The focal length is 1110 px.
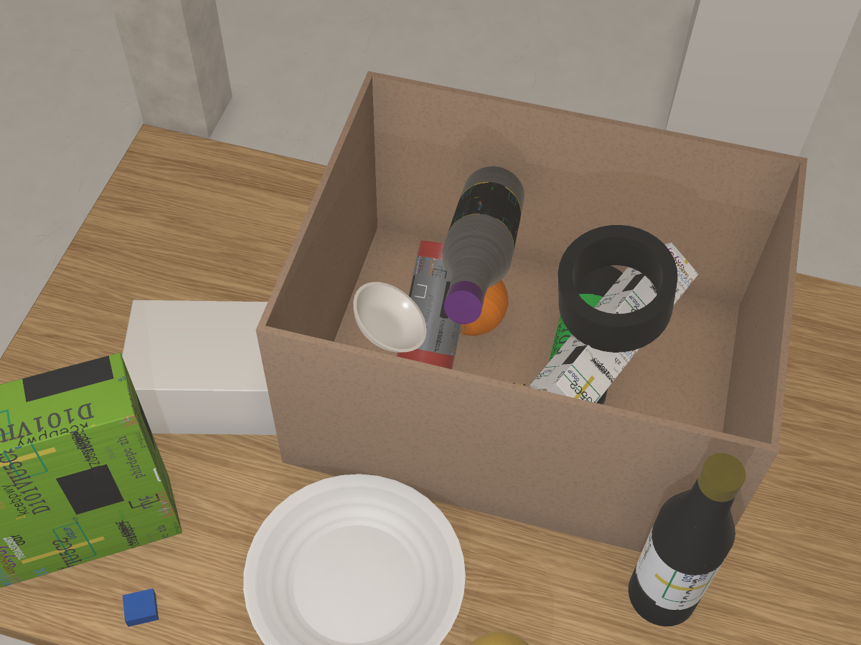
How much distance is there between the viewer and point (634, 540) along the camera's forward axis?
3.208 feet

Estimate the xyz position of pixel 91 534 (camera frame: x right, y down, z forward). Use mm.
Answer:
(-287, 180, 942)

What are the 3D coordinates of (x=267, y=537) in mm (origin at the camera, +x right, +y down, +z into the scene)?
(-142, 189, 974)

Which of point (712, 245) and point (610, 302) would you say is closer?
point (610, 302)

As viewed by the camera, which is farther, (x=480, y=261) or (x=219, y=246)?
(x=219, y=246)

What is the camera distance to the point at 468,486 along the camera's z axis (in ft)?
3.205

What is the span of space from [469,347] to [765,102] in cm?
129.1

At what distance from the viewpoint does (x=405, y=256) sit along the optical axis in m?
1.176

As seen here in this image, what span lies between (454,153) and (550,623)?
44.6 cm

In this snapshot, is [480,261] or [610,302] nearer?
[480,261]

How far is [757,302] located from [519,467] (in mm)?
288

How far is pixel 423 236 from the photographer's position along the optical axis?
119.0 centimetres

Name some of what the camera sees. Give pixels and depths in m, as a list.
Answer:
- block (140, 607): 0.944 m

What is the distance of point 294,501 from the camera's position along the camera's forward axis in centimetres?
99.2

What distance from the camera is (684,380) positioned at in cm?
109.3

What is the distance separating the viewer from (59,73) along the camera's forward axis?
243.7 centimetres

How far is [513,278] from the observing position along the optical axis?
3.812 feet

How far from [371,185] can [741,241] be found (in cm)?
36.7
